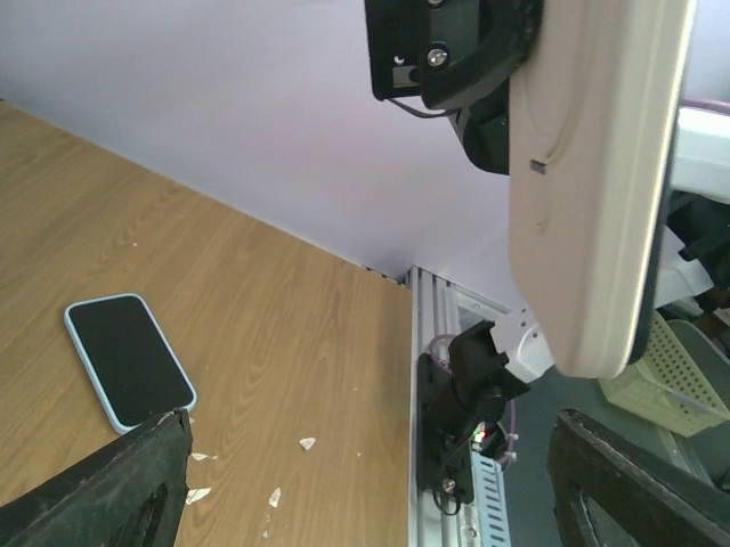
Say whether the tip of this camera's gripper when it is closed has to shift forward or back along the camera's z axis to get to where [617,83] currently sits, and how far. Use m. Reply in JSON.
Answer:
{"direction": "back", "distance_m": 0.021}

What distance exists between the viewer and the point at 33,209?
1.686 ft

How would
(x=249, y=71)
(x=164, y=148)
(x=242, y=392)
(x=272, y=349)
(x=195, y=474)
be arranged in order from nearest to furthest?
(x=195, y=474)
(x=242, y=392)
(x=272, y=349)
(x=249, y=71)
(x=164, y=148)

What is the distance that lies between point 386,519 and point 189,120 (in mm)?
602

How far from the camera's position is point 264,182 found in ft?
2.375

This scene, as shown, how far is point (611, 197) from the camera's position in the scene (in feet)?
0.261

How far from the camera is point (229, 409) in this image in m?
0.453

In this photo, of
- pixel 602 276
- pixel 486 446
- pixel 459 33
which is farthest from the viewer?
pixel 486 446

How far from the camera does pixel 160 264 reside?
21.40 inches

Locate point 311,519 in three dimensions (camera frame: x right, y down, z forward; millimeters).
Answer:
(-48, 224, 412)

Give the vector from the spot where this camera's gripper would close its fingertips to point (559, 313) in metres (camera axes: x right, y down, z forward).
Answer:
(0.044, -0.026, 0.006)

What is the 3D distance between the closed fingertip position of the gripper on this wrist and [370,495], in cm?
40.8

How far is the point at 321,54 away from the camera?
60.2cm

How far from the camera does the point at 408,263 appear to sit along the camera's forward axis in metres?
0.800

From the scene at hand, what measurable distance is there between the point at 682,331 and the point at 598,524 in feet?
3.374

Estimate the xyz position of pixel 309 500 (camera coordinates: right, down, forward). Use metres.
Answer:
(-0.051, 0.212, 0.424)

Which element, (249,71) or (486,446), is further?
(249,71)

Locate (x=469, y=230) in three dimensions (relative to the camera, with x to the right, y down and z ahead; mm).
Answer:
(177, -80, 749)

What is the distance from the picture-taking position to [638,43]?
71 millimetres

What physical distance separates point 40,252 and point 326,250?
42.6 cm

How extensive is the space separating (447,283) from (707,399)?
505 mm

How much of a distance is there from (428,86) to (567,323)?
0.381 ft

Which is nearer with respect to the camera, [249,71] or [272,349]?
[272,349]

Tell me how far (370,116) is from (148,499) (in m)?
0.632

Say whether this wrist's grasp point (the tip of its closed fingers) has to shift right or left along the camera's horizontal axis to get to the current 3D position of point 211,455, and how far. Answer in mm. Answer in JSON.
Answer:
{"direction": "left", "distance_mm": 141}

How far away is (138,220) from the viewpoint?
0.578 meters

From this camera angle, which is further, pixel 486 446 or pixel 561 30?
pixel 486 446
